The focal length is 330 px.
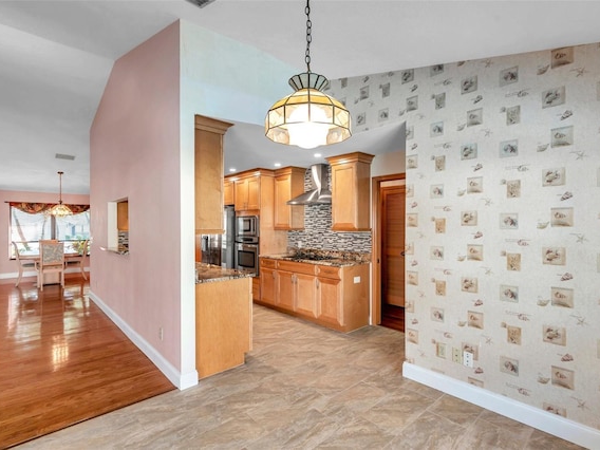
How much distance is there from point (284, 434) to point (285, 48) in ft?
9.24

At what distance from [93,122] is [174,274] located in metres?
4.36

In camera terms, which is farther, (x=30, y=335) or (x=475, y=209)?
(x=30, y=335)

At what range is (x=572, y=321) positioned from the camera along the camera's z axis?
2.01m

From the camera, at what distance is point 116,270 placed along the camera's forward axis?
14.3 ft

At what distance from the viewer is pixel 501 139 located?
7.51 ft

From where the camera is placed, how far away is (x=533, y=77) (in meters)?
2.15

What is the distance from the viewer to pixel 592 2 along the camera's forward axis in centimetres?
152

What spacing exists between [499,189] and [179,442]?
8.89 ft

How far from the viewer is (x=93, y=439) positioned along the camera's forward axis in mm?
2060

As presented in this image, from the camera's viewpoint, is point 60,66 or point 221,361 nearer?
point 221,361

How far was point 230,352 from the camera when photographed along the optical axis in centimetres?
305

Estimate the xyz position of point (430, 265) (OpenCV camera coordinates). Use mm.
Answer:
(1091, 339, 2692)

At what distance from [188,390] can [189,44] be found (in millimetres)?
2833

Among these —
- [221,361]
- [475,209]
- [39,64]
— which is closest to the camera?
[475,209]

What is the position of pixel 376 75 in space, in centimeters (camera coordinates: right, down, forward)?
(73, -143, 309)

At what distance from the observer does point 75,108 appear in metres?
5.06

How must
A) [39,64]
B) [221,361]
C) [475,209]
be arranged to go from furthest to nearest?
[39,64] > [221,361] > [475,209]

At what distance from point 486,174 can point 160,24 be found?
116 inches

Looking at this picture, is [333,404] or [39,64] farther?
[39,64]

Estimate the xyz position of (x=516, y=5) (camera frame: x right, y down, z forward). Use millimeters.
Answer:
(1099, -1114, 1630)

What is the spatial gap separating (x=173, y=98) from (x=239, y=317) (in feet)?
6.66

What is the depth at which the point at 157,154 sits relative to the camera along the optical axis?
306 cm
